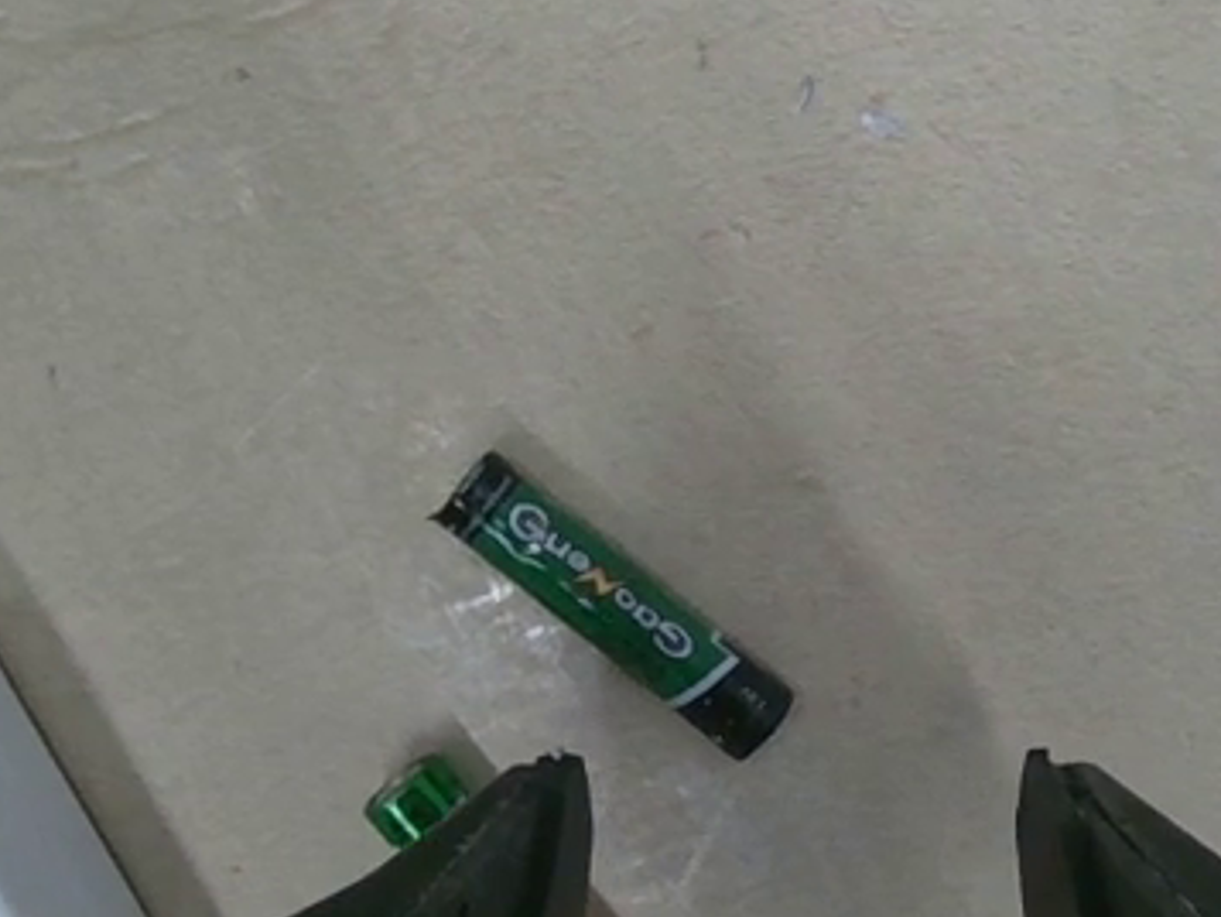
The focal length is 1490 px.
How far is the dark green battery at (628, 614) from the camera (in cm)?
15.8
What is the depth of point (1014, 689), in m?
0.17
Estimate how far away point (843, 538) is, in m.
0.16
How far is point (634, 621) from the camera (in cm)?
15.7
